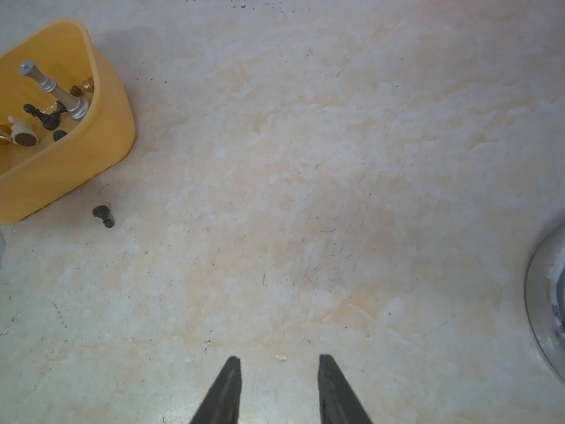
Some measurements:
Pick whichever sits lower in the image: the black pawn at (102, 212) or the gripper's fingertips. the gripper's fingertips
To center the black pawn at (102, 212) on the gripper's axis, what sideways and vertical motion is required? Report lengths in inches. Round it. 8 inches to the left, then 1 inch down
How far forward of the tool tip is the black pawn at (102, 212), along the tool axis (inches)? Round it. 7 inches
